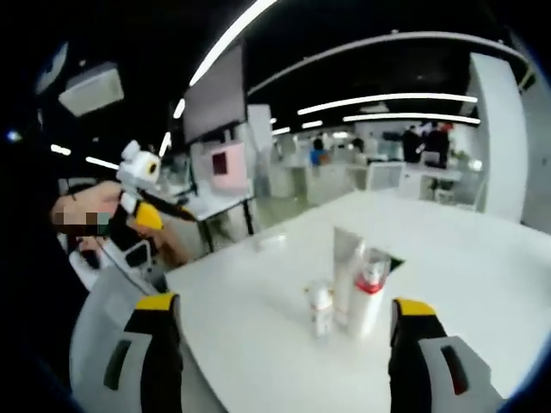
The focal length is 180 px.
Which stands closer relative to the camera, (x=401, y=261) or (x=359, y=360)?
(x=359, y=360)

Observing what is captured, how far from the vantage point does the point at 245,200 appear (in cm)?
76.7

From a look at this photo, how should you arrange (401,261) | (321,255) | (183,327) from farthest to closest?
(321,255), (401,261), (183,327)

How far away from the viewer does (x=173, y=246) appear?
150.5cm

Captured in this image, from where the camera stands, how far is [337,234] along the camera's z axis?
0.259 meters

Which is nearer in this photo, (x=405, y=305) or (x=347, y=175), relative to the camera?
(x=405, y=305)

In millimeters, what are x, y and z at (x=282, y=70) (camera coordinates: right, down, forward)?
(-76, -2781, 2718)

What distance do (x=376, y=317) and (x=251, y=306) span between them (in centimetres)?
26.0

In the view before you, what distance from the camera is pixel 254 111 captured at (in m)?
4.215

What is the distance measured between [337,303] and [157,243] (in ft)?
5.596

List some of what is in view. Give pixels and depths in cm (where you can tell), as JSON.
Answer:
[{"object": "small white bottle", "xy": [320, 307], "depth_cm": 23.9}, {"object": "counter", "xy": [482, 258]}, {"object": "white tube", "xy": [347, 274], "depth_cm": 25.0}, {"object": "red-collared bottle", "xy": [368, 298], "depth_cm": 21.1}]

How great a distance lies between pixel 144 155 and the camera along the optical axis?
0.779 ft

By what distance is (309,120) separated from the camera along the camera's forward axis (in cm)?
457.8

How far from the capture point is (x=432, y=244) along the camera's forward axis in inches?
17.61

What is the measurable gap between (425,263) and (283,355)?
42.0 cm

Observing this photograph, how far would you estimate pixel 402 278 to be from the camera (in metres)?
0.358

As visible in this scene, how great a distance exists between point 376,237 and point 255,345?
49.2cm

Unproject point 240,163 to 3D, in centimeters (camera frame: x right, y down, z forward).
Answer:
(-19.7, -21.9, 74.5)
